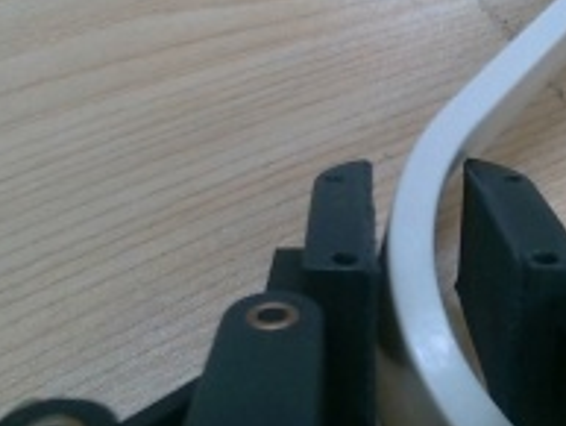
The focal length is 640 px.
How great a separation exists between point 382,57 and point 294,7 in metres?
0.026

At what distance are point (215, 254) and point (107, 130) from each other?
38 mm

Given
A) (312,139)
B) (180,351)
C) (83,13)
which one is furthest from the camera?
(83,13)

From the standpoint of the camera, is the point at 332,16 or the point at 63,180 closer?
the point at 63,180

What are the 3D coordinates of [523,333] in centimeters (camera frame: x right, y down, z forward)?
(2.9, 1.4, 7.4)

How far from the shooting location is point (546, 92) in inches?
5.42

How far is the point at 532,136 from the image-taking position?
0.126m

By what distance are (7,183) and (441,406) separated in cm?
9.7

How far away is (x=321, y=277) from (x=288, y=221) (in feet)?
0.165

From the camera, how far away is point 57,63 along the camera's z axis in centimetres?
14.8

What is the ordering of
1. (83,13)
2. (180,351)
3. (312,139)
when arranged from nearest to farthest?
(180,351), (312,139), (83,13)

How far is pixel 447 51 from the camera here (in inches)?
5.68

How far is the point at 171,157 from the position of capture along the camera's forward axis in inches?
5.23

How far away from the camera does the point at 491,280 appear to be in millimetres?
82

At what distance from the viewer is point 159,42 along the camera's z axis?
0.492ft

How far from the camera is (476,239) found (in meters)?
0.088

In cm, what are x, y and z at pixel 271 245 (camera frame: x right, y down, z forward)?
(-0.2, 0.6, 12.2)

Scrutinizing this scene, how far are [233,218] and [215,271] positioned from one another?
0.037 feet

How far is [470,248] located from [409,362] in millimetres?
22

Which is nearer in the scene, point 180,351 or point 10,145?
point 180,351

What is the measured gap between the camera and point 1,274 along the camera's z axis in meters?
0.121

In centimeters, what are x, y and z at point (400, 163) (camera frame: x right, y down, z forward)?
(2.3, -1.0, 12.0)
